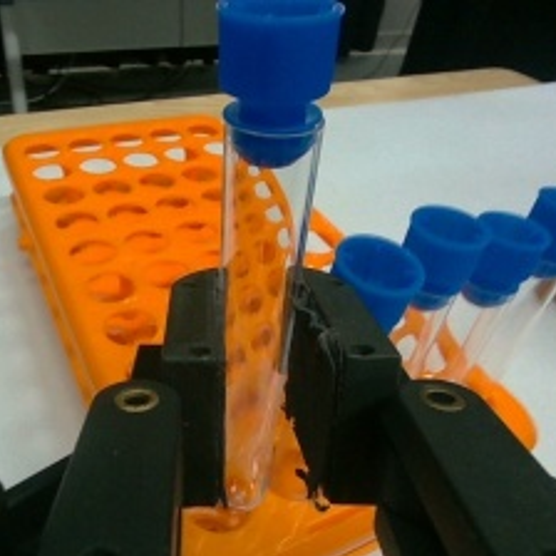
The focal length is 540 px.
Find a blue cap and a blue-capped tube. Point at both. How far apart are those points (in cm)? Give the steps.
Blue cap: at (378, 266), depth ≈ 8.6 cm
Blue-capped tube: at (276, 31), depth ≈ 5.7 cm
Offset in the image plane ≈ 3.1 cm
Depth offset = 8.6 - 5.7 = 2.9 cm
Total distance = √(offset in the image plane² + depth offset²) = √(3.1² + 2.9²) = 4.2 cm
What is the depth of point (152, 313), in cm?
19.0
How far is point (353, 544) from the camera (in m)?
0.14
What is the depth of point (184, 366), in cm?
7.6
